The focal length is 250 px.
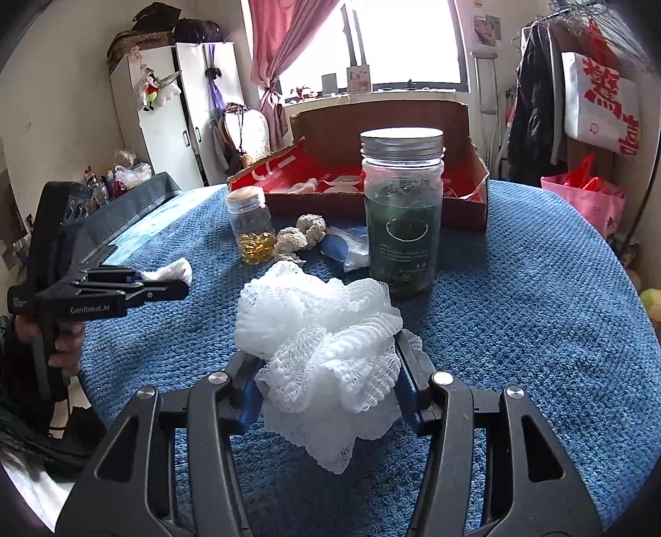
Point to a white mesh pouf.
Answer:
[318, 331]

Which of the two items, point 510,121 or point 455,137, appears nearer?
point 455,137

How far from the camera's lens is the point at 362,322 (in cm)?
9.9

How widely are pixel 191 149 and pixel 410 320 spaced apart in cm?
194.6

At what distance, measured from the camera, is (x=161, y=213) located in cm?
55.7

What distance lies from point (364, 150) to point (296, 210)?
0.19 meters

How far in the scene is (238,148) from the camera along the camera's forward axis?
167.4 cm

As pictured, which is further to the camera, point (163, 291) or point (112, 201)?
point (112, 201)

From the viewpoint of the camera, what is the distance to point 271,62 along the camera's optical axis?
162.6 centimetres

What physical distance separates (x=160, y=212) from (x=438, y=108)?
701 millimetres

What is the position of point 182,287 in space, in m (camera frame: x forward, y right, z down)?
(0.205, -0.132, 0.021)

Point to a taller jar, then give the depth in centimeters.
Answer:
(403, 211), 16.0 centimeters

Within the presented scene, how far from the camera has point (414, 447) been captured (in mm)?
106

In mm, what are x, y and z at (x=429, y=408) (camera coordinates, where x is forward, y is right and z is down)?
(67, 32, 46)

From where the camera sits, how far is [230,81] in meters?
1.69

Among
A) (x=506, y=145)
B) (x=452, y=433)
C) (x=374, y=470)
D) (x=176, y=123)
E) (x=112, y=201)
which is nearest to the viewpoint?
(x=452, y=433)

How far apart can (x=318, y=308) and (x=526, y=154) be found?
1.09 metres

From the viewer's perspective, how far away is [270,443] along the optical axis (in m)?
0.12

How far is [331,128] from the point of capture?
1.620 feet
